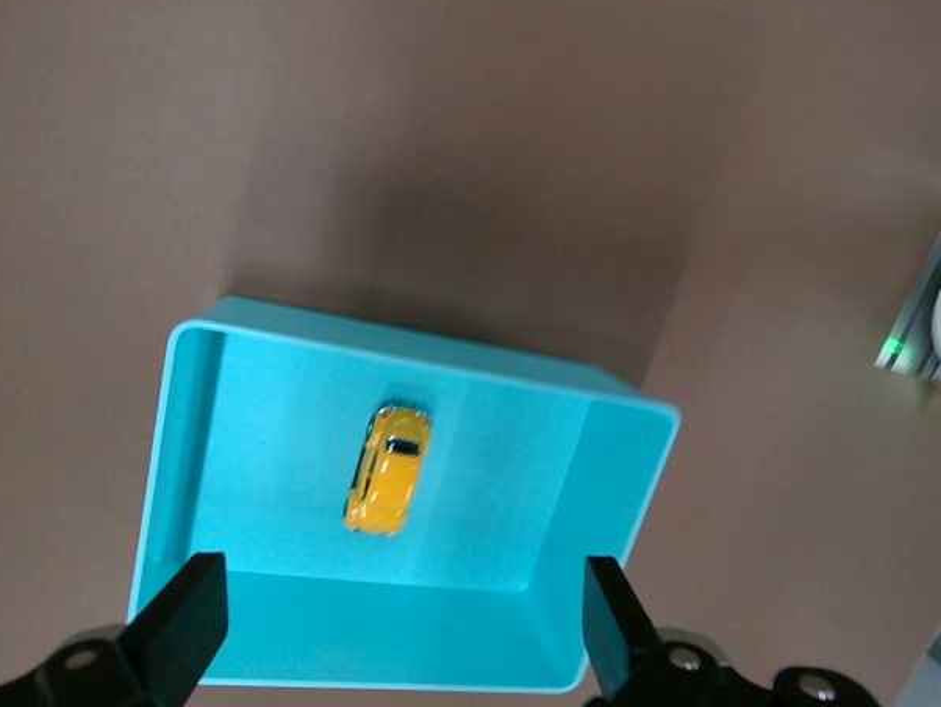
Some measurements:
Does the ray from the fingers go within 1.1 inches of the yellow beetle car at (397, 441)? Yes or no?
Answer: no
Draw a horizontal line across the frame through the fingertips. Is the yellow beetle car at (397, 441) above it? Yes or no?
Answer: Yes.
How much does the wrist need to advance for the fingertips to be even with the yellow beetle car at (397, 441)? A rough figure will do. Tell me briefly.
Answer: Looks like 11 inches.
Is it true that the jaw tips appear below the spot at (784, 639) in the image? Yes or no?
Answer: No.
